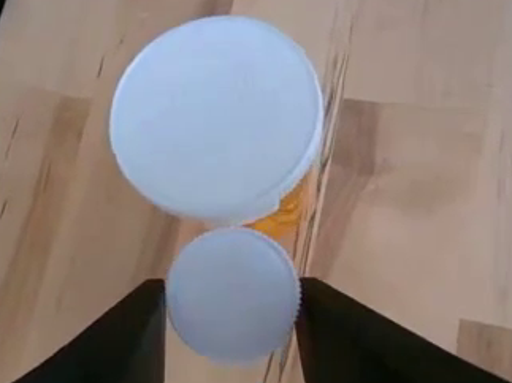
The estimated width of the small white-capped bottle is 2.6 cm.
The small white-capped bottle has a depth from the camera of 9.8 cm.
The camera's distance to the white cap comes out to 9.8 cm.
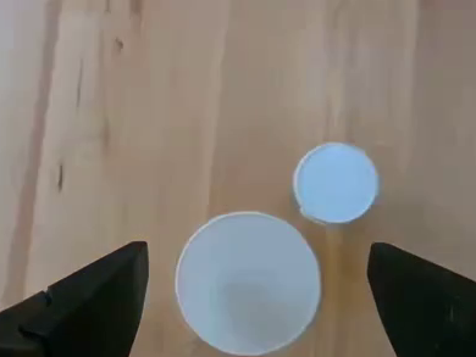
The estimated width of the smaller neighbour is 2.7 cm.
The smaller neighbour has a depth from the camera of 12.8 cm.
